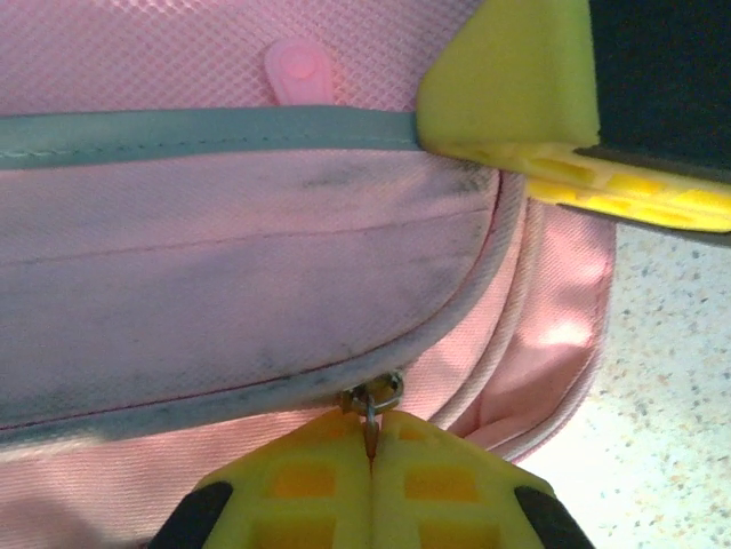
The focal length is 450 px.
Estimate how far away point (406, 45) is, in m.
0.099
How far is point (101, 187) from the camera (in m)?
0.091
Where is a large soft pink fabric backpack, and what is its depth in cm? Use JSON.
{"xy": [224, 254], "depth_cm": 9.6}
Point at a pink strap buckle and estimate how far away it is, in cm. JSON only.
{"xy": [295, 63], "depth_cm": 9.5}
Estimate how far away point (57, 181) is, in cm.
9.0
